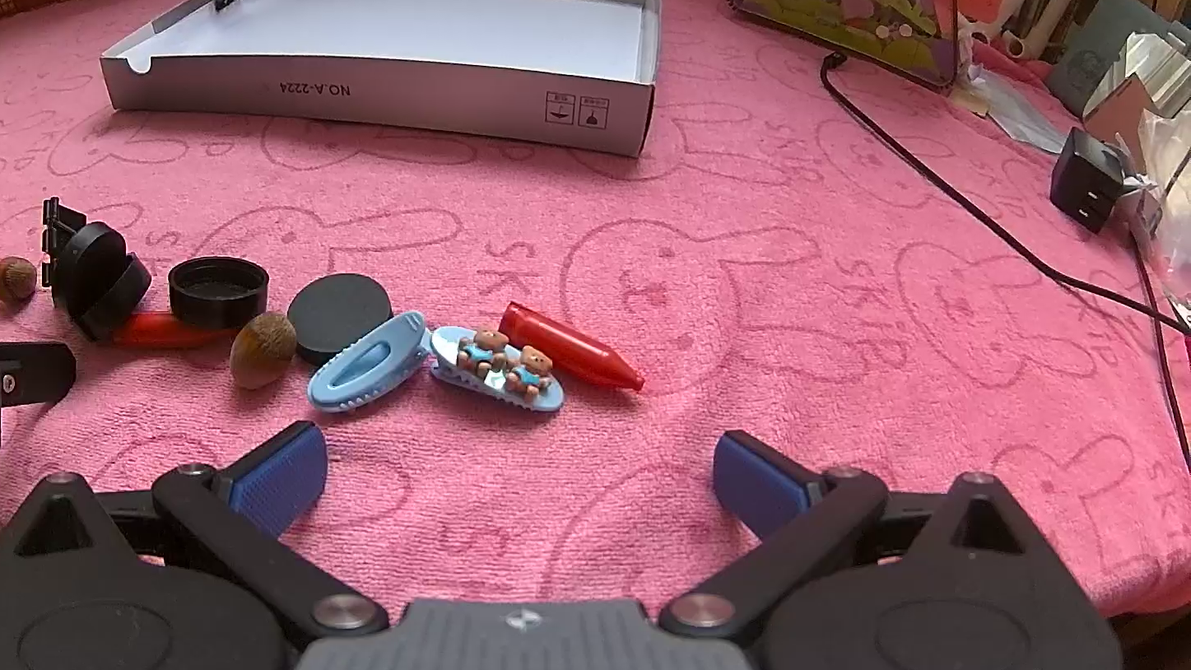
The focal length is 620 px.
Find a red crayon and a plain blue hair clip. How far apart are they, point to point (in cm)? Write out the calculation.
Red crayon: at (575, 351), depth ≈ 17.1 cm
Plain blue hair clip: at (388, 355), depth ≈ 16.5 cm
Gap across the image ≈ 5.2 cm
Depth gap = 17.1 − 16.5 = 0.6 cm
Distance = √(gap across the image² + depth gap²) = √(5.2² + 0.6²) = 5.2 cm
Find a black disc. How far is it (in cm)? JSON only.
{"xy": [333, 310], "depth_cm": 18.3}
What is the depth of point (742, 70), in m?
0.34
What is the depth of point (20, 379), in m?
0.14
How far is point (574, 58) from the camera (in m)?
0.33
